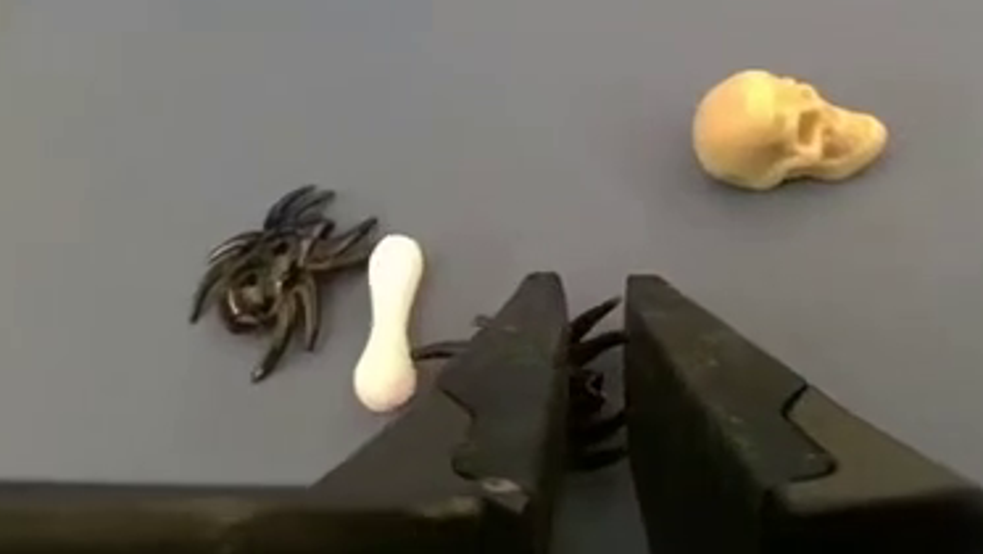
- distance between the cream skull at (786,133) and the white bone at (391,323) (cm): 6
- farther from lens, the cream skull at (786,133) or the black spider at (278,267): black spider
